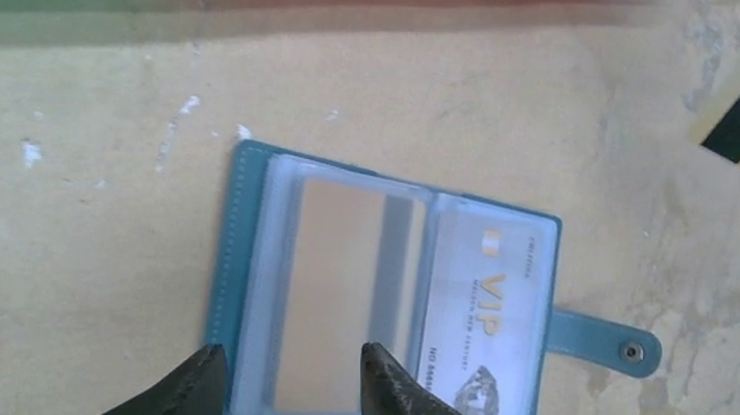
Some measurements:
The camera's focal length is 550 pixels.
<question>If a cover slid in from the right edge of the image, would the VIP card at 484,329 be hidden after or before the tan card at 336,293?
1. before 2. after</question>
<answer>1. before</answer>
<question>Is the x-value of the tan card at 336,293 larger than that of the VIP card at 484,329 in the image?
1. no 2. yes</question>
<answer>1. no</answer>
